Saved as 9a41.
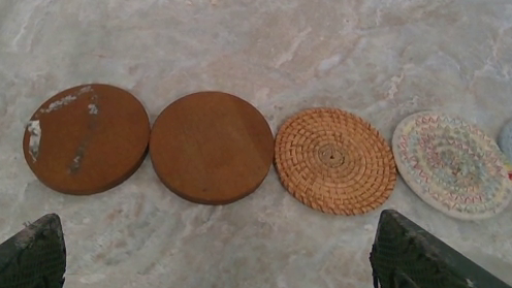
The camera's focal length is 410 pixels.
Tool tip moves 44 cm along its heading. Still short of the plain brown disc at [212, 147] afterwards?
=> No.
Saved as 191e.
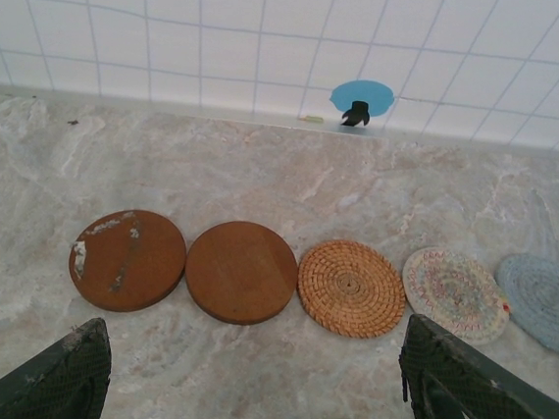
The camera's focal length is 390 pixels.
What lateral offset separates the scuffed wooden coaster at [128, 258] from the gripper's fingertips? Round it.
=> Left 12 cm.
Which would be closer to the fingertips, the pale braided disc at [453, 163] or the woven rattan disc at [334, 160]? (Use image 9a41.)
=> The woven rattan disc.
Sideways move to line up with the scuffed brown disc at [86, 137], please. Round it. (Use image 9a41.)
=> Left 11 cm.
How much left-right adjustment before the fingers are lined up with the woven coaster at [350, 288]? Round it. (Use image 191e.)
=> Right 10 cm.
